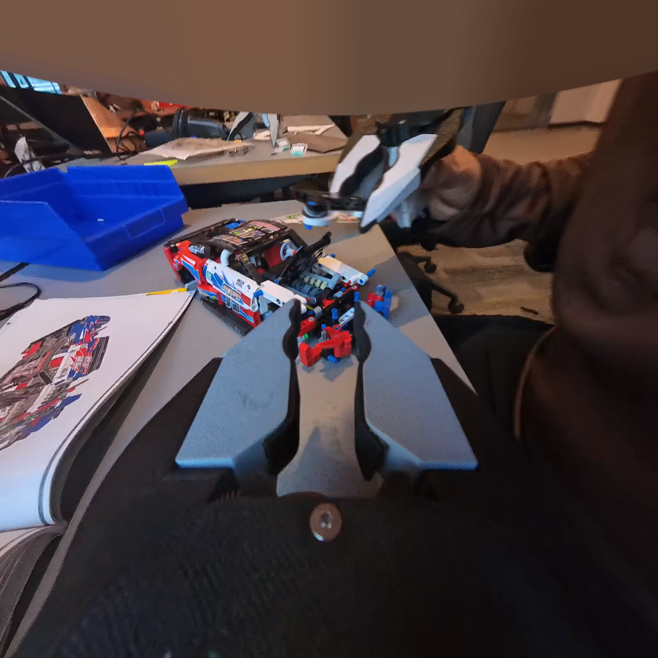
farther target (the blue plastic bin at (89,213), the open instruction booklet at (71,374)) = blue plastic bin
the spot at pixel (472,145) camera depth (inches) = 36
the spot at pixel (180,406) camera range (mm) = 77
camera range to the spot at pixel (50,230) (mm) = 369
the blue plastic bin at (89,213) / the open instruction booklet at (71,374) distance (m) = 0.54
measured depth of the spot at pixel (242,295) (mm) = 265
